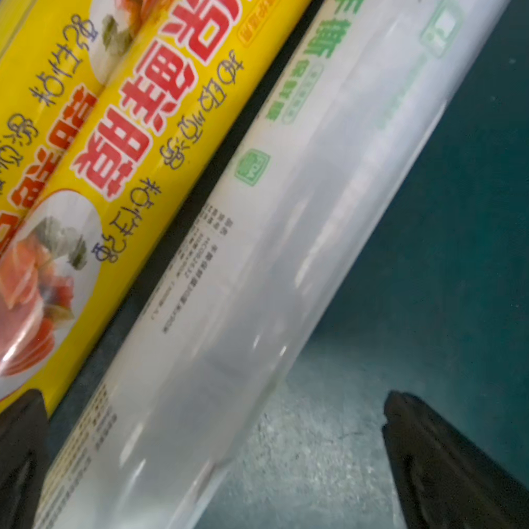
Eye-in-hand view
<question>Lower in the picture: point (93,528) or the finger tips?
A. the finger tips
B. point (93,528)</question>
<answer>B. point (93,528)</answer>
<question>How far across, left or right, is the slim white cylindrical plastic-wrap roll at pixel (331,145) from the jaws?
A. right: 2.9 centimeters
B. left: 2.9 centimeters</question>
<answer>A. right: 2.9 centimeters</answer>
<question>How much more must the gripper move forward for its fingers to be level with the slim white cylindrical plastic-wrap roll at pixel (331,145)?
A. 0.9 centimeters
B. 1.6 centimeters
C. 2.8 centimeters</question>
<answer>C. 2.8 centimeters</answer>
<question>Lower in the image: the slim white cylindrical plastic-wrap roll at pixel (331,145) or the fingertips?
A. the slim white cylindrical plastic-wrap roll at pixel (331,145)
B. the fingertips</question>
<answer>B. the fingertips</answer>
